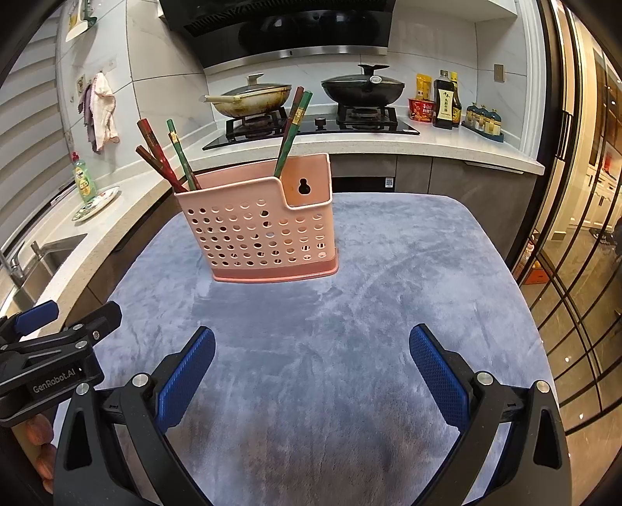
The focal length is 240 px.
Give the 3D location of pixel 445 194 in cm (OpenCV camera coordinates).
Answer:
(45.1, -23.0, 70.8)

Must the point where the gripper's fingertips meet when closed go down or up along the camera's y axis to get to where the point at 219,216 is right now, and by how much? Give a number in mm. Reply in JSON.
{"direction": "up", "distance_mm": 89}

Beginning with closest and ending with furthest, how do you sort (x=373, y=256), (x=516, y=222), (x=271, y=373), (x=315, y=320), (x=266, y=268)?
(x=271, y=373) → (x=315, y=320) → (x=266, y=268) → (x=373, y=256) → (x=516, y=222)

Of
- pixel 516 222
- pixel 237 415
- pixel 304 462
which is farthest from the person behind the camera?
pixel 516 222

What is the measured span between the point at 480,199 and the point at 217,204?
34.04 inches

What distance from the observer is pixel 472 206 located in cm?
72.6

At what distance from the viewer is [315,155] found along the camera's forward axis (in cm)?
26.9

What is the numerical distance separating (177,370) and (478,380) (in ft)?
0.369

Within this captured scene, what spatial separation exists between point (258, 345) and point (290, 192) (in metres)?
0.192

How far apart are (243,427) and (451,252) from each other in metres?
0.358

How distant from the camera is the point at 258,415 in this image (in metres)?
0.193

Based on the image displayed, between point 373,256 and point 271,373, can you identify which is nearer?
point 271,373

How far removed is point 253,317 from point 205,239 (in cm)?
11.7

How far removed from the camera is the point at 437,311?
25.5cm

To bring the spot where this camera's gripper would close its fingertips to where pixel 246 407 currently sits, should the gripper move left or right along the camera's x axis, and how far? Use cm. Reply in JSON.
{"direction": "left", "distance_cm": 6.6}

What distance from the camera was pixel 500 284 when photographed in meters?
0.267

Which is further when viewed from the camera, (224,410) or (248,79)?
(248,79)

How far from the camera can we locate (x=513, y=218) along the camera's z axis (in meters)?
0.736

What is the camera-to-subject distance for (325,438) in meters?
0.171

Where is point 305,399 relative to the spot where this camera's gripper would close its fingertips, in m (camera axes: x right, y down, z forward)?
(-0.008, 0.094, 0.073)

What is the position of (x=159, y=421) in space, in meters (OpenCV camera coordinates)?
(-0.051, 0.053, 0.055)

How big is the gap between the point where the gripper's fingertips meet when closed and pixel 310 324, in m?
0.142

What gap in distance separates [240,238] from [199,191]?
7.7 centimetres

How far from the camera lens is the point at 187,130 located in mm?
851

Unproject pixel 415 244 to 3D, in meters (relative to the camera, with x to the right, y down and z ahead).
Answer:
(0.160, -0.027, 0.349)

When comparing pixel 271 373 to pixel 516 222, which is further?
pixel 516 222

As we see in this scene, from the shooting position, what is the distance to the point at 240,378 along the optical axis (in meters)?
0.224
